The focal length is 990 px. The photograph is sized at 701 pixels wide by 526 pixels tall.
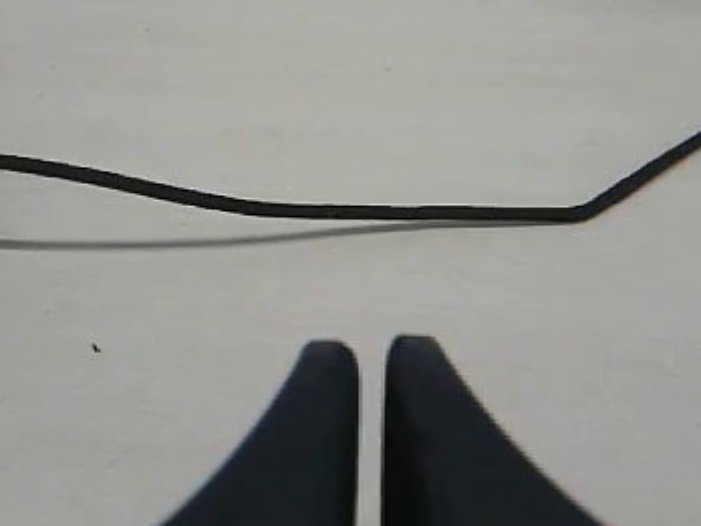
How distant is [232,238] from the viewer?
43.7 cm

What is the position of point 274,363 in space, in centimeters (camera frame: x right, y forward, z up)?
(-2.9, 37.9, -3.8)

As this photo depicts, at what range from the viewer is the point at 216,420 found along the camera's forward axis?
1.169 feet

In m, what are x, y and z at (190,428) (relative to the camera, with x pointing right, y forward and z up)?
(-0.056, 0.352, -0.057)

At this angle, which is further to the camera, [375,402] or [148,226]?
[148,226]

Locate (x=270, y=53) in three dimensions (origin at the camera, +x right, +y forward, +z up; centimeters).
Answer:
(-4.7, 57.6, 12.3)

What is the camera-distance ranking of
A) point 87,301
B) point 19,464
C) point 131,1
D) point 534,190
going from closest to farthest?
point 19,464 → point 87,301 → point 534,190 → point 131,1

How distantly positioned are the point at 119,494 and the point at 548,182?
0.259 metres

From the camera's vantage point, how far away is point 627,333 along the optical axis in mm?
404

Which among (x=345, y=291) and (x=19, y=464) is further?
(x=345, y=291)

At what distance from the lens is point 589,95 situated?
556mm

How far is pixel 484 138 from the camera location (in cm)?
51.5

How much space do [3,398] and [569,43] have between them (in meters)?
0.403

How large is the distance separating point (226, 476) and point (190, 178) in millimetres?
395

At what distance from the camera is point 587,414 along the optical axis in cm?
36.9

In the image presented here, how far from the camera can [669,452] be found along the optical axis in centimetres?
35.7

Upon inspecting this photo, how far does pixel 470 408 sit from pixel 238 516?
3.0cm

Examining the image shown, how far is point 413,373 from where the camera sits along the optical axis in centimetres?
10.7

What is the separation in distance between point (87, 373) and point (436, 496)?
30.6cm

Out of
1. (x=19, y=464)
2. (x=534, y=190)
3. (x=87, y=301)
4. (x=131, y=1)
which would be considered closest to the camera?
(x=19, y=464)

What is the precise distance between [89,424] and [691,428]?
0.214 meters

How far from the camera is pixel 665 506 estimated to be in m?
0.339

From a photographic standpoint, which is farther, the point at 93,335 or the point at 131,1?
the point at 131,1
